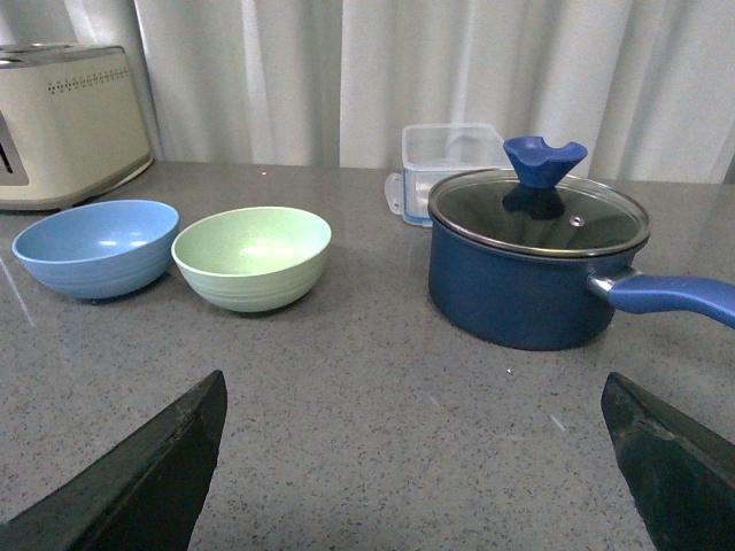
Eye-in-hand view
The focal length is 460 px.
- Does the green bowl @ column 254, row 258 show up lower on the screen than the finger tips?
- no
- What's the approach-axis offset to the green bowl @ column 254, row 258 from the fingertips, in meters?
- 0.32 meters
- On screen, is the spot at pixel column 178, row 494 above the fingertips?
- no
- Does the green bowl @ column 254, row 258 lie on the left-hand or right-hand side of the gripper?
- left
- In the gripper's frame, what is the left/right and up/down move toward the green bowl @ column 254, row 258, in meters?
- left 0.12 meters / down 0.13 meters
